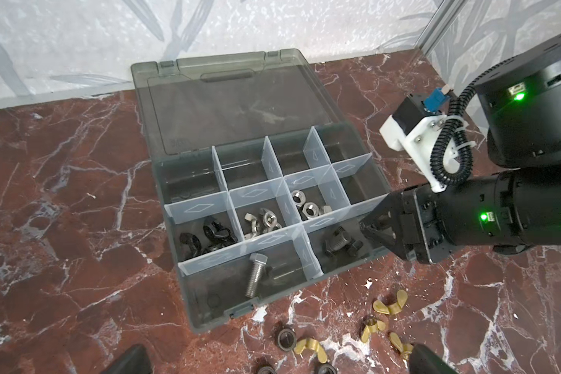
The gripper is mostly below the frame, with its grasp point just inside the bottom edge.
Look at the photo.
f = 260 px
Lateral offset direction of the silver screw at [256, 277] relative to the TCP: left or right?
Left
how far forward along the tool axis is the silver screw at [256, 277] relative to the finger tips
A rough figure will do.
0.19 m
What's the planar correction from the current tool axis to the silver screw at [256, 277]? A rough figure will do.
Left 0.03 m, down 0.12 m
